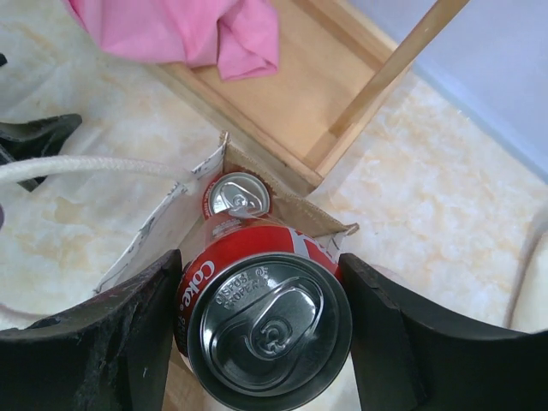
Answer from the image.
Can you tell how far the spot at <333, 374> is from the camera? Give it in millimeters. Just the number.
111
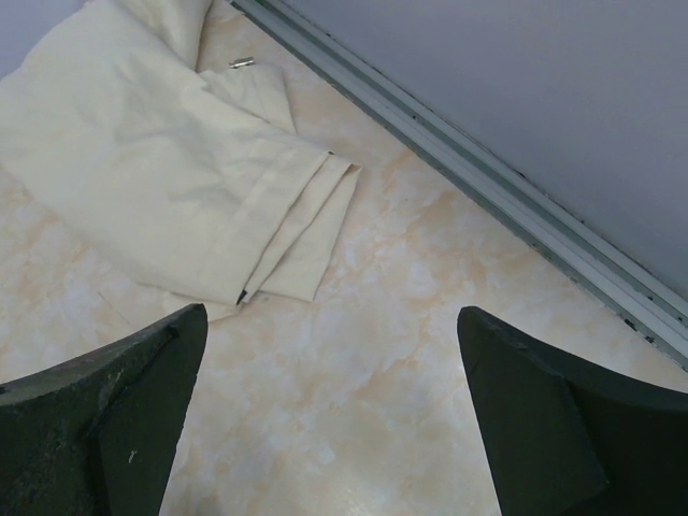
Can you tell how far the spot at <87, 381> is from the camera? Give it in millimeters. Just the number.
84
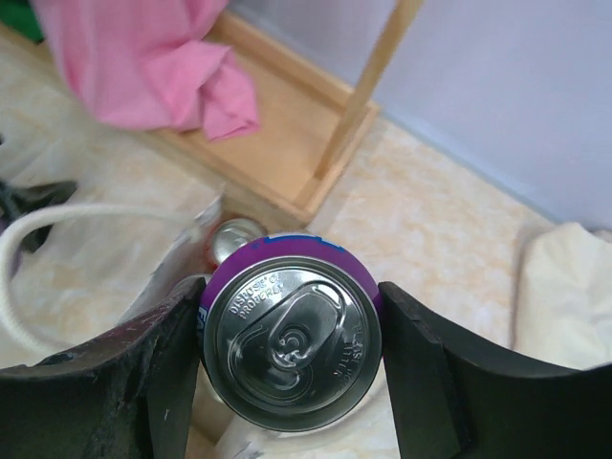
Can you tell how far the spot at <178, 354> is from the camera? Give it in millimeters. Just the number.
101
